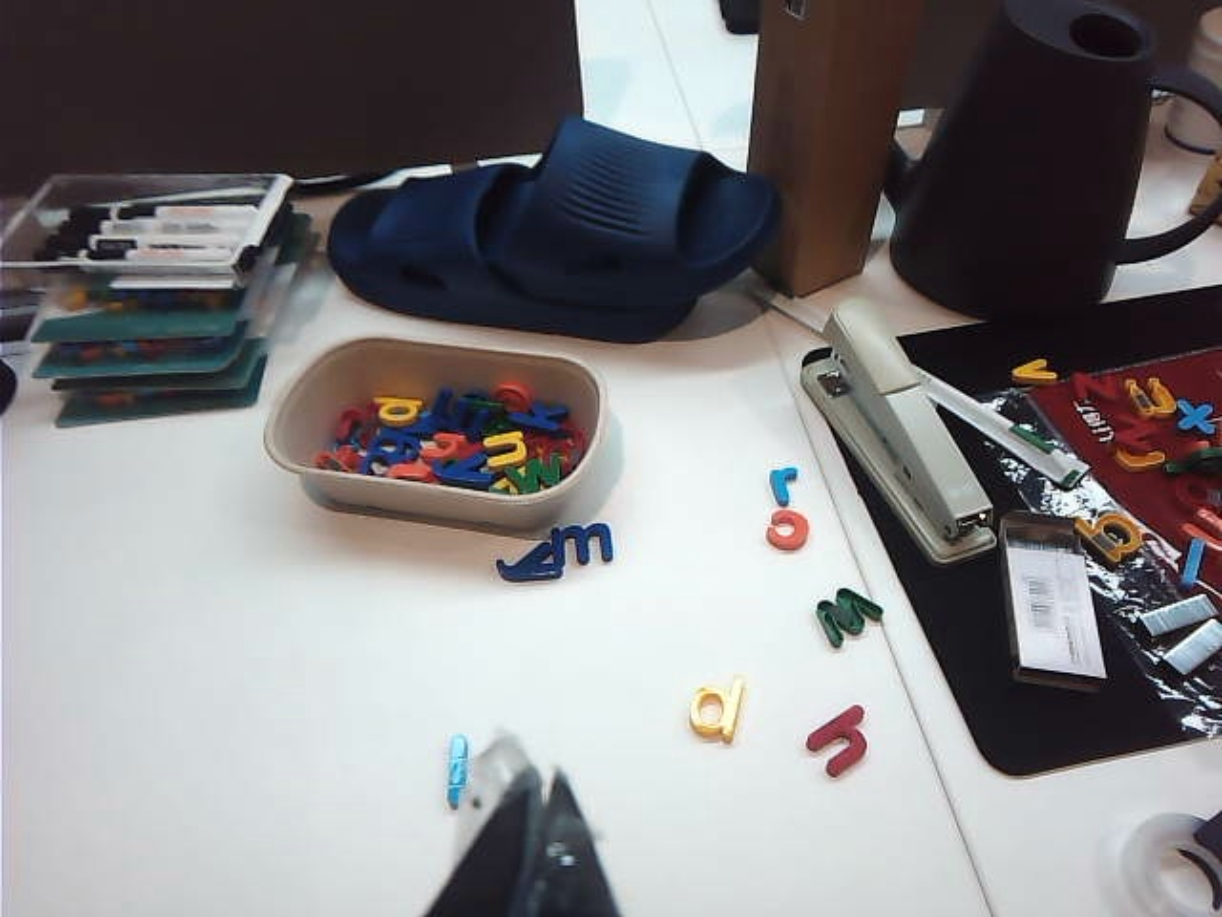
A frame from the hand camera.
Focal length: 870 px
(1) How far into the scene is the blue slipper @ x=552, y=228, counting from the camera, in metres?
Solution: Somewhere near 0.543 m.
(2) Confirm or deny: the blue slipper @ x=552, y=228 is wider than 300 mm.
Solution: No.
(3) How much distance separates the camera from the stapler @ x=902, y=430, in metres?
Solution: 0.466 m or so.
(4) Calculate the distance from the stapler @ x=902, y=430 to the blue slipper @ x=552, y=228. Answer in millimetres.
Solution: About 245 mm.
